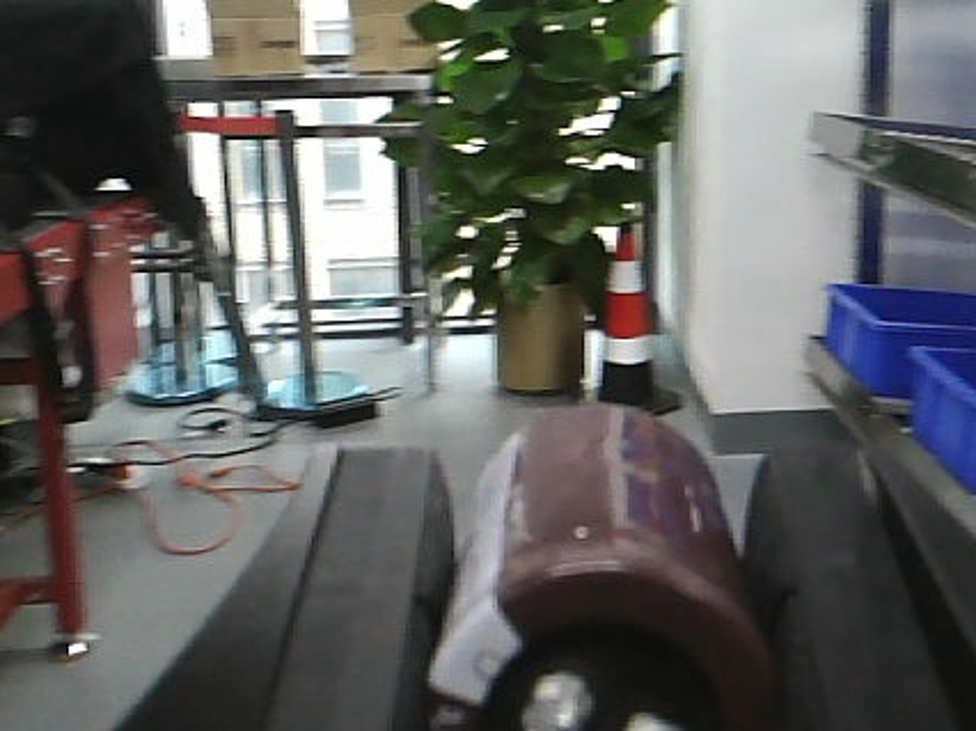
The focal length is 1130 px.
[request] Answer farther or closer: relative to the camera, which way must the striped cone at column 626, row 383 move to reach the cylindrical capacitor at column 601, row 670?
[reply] closer
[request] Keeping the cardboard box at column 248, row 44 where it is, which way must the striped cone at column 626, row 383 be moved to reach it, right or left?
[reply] left
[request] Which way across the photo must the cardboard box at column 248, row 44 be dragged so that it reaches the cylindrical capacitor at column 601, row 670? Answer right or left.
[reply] right
